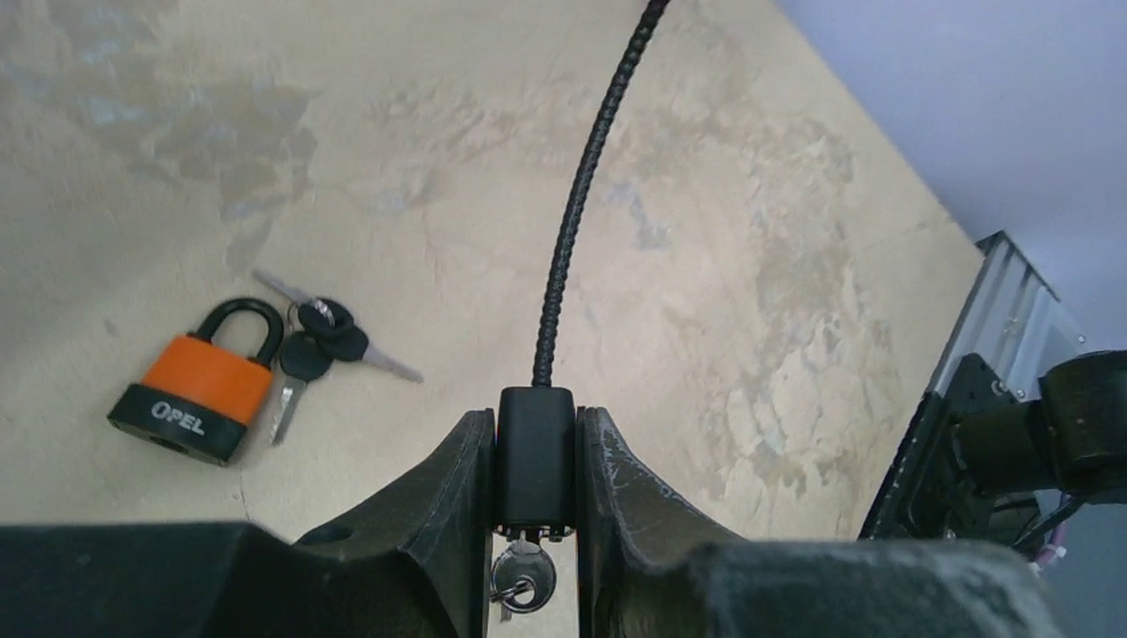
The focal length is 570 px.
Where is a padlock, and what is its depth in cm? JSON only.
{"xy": [189, 408], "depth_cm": 22.2}
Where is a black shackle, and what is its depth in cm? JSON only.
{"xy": [245, 305], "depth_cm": 25.8}
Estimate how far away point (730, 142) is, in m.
0.471
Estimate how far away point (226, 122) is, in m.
0.292
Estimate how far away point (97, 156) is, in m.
0.261
